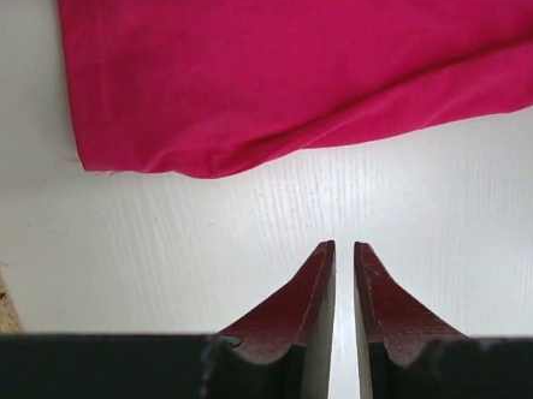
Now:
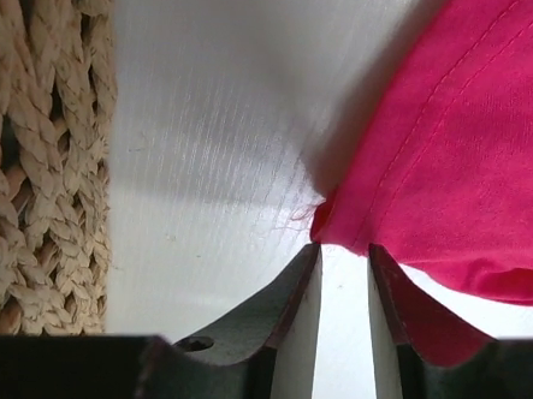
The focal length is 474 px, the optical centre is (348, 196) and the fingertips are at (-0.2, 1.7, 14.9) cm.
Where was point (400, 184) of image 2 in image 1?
[109, 112]
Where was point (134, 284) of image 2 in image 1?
[25, 275]
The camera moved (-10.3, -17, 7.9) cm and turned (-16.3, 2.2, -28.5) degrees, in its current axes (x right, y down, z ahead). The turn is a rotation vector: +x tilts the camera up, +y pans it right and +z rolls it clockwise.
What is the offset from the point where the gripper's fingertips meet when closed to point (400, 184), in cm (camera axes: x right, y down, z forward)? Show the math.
Match in image 1: (109, 112)
Lens distortion: small
Without the rotation = (109, 112) rotated by (16.3, -2.2, 28.5) degrees = (168, -168)
Shift in y = -168 - 184 = -352 px
Pixels from centre = -168 - 196 = -364 px
Depth = (focal length · move down - pixels from centre · move ahead) / shift = (474 · (-17) - (-364) · 7.9) / (-352) = (-8058 - (-2875.6)) / (-352) = -5182.4 / (-352) = 14.7 cm
Right of the camera = (x - centre x) · depth / focal length = (400 - 348) · 14.7 / 474 = 1.6 cm
Down from the camera = (y - centre y) · depth / focal length = (184 - 196) · 14.7 / 474 = -0.4 cm
Offset = (right, down, depth) - fingertips = (1.6, -0.4, 14.7) - (-0.2, 1.7, 14.9) = (1.8, -2.1, -0.2) cm
Is that point where the fingertips would close? maybe
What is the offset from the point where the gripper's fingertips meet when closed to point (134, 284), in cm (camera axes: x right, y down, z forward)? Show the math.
Match in image 1: (25, 275)
Lens distortion: small
Without the rotation = (25, 275) rotated by (16.3, -2.2, 28.5) degrees = (19, -36)
Shift in y = -36 - 284 = -320 px
Pixels from centre = -36 - 196 = -232 px
Depth = (focal length · move down - pixels from centre · move ahead) / shift = (474 · (-17) - (-232) · 7.9) / (-320) = (-8058 - (-1832.8)) / (-320) = -6225.2 / (-320) = 19.5 cm
Right of the camera = (x - centre x) · depth / focal length = (134 - 348) · 19.5 / 474 = -8.8 cm
Down from the camera = (y - centre y) · depth / focal length = (284 - 196) · 19.5 / 474 = 3.6 cm
Offset = (right, down, depth) - fingertips = (-8.8, 3.6, 19.5) - (-0.2, 1.7, 14.9) = (-8.6, 1.9, 4.6) cm
Is that point where the fingertips would close? no
